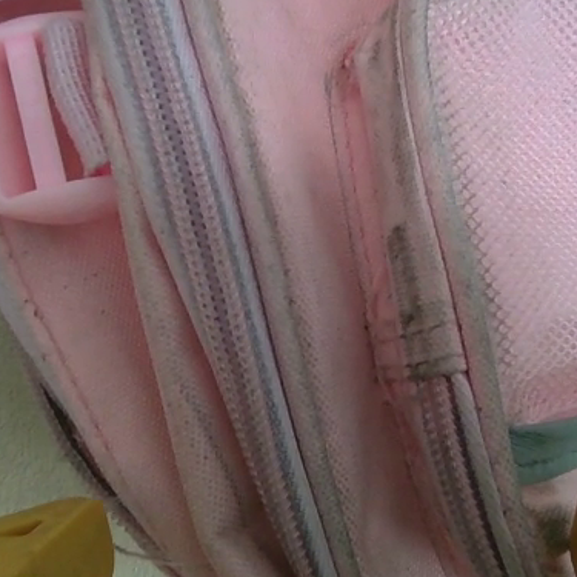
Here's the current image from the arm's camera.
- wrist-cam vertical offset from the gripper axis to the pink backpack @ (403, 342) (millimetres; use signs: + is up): 26
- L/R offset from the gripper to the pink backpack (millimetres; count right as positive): 9
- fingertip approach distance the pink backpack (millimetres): 11
